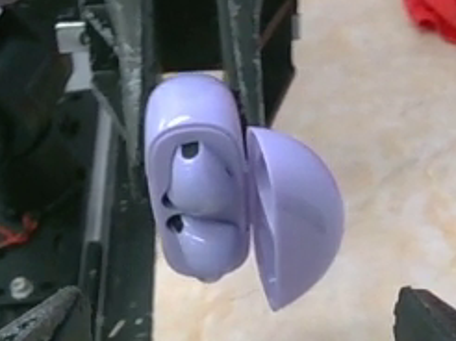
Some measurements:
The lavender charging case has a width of 4.7 centimeters.
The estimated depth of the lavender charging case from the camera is 14.4 centimeters.
